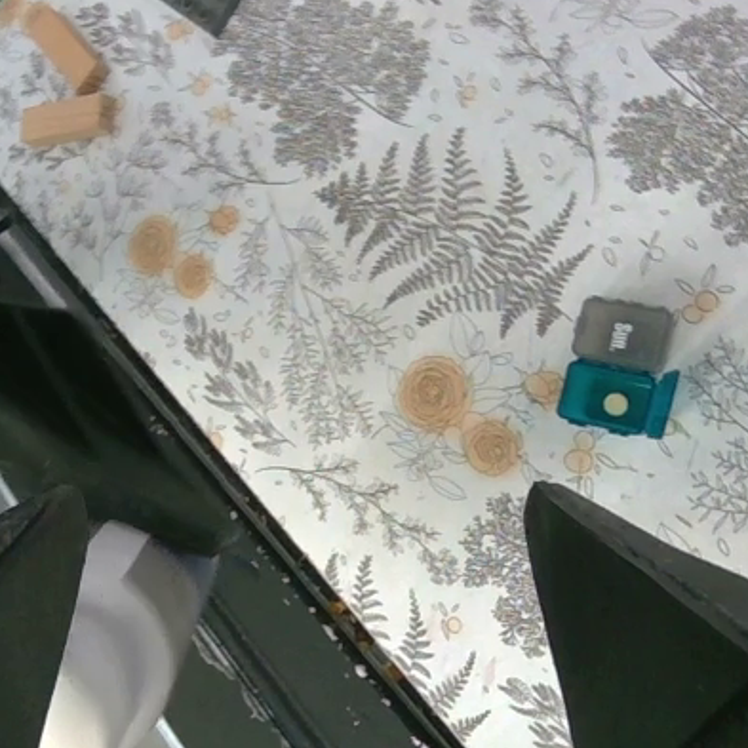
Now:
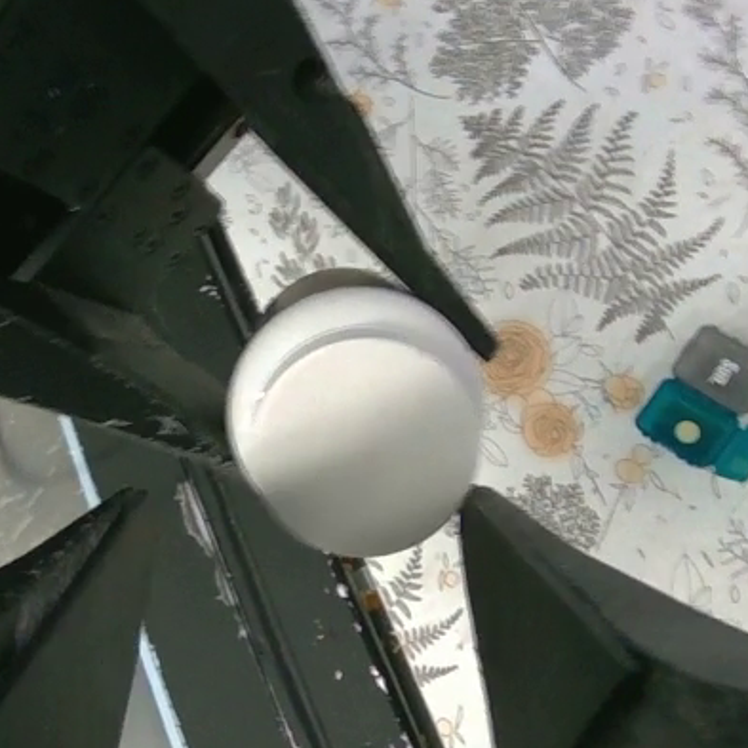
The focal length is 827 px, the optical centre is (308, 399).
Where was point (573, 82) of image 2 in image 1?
[399, 123]
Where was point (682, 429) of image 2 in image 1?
[609, 403]
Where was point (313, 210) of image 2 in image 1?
[218, 325]
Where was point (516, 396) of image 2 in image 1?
[451, 428]
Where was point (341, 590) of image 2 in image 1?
[360, 671]
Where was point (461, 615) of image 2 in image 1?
on the gripper
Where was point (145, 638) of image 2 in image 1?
on the gripper
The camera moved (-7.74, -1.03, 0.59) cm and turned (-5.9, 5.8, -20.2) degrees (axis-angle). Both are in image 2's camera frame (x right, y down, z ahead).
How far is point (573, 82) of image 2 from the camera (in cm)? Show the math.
Match in image 1: (399, 123)
Lens distortion: small
Corrected for the turn = (399, 123) rotated by (5.9, -5.8, 20.2) degrees = (425, 66)
Disparity in x = 425 - 573 = -148 px
Pixels from centre = 425 - 308 = 117 px
Depth = (focal length * move right - pixels from centre * move ahead) / disparity = (827 * (-7.74) - 117 * 0.59) / (-148) = (-6400.98 - 69.03) / (-148) = -6470.01 / (-148) = 43.7 cm
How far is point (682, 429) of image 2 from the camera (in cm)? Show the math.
Match in image 1: (609, 403)
Lens distortion: small
Corrected for the turn = (609, 403) rotated by (5.9, -5.8, 20.2) degrees = (514, 407)
Disparity in x = 514 - 682 = -168 px
Pixels from centre = 514 - 308 = 206 px
Depth = (focal length * move right - pixels from centre * move ahead) / disparity = (827 * (-7.74) - 206 * 0.59) / (-168) = (-6400.98 - 121.54) / (-168) = -6522.52 / (-168) = 38.8 cm
